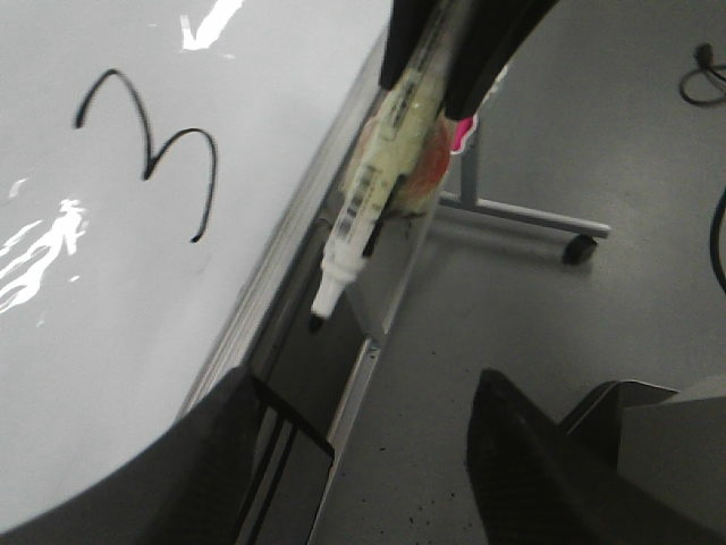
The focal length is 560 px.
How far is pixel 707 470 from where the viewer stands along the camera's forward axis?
61.0cm

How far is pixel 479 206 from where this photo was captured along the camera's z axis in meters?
1.24

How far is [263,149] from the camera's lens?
0.32 m

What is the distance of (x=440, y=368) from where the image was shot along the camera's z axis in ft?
3.67

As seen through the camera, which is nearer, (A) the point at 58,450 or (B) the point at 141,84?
(A) the point at 58,450

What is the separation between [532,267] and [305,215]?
0.96 m

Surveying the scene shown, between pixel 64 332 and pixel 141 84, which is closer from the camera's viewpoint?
pixel 64 332

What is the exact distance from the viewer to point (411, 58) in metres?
0.16

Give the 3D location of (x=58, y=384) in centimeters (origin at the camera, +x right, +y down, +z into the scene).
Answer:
(-13.1, 5.8, 24.3)

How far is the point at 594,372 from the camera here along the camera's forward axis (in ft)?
3.54

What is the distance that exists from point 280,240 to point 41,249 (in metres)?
0.12

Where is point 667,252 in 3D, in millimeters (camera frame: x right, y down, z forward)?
(630, 6, 1171)

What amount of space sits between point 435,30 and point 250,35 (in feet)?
0.65

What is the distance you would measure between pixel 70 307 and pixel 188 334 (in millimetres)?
55

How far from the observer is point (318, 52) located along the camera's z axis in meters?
0.36

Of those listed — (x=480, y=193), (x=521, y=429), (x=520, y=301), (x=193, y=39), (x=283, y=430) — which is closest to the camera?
(x=521, y=429)

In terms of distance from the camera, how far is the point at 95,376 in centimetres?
25.3

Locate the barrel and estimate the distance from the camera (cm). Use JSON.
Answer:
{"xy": [365, 200], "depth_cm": 16.8}
